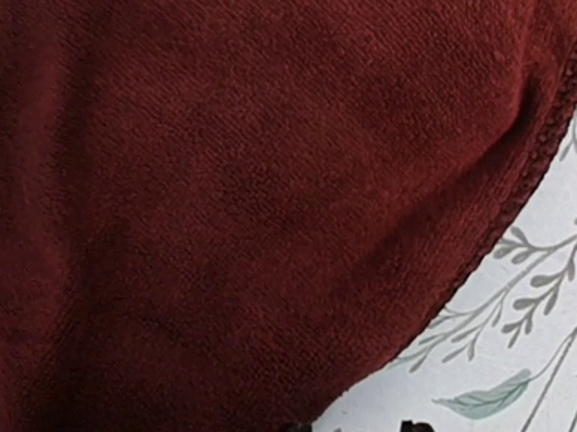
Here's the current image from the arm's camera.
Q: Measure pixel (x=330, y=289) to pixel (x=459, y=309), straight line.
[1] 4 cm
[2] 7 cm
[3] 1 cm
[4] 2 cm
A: 1
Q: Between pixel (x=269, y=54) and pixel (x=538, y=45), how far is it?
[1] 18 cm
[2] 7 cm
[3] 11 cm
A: 2
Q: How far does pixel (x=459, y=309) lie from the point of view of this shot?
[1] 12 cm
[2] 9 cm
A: 1
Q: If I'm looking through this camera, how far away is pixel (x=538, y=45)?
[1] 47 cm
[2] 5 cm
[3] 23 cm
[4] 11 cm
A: 4
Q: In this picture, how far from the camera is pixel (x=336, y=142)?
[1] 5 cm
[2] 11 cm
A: 2
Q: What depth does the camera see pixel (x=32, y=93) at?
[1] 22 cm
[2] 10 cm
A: 2
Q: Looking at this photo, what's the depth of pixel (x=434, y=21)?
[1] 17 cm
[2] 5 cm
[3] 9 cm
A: 3
